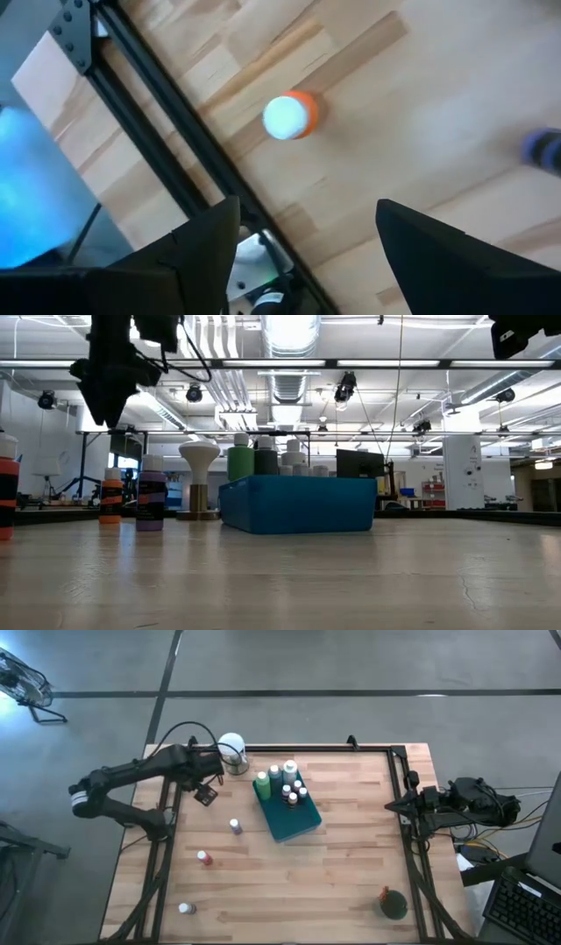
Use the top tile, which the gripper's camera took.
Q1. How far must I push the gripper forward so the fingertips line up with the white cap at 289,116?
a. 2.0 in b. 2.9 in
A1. b

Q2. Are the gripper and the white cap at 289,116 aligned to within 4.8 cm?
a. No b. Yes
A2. b

